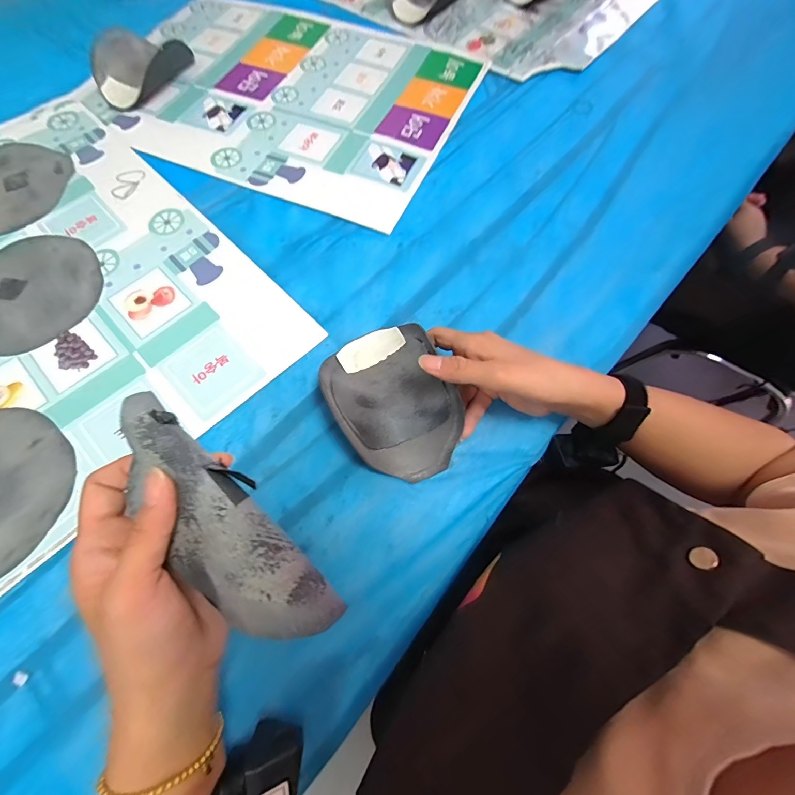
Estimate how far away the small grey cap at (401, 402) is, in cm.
33.5
